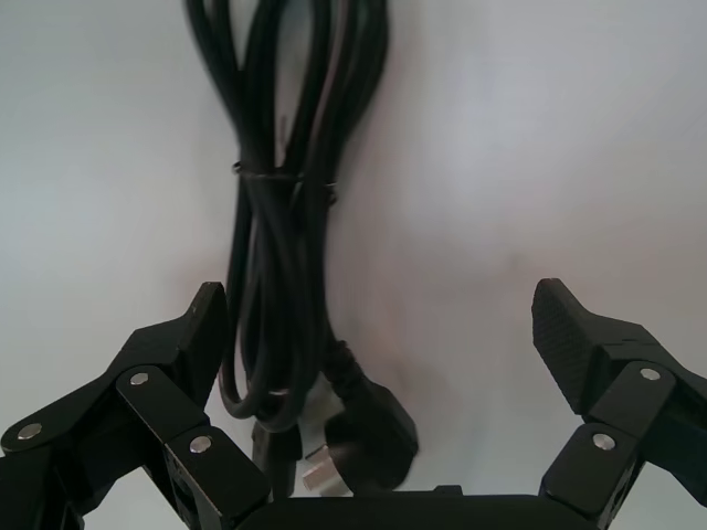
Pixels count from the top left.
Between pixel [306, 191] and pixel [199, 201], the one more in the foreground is pixel [306, 191].
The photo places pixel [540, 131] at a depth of 16.5 cm.
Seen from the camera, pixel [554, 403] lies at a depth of 19.1 cm.
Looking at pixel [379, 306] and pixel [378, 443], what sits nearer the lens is pixel [378, 443].
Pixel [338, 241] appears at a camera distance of 18.0 cm.
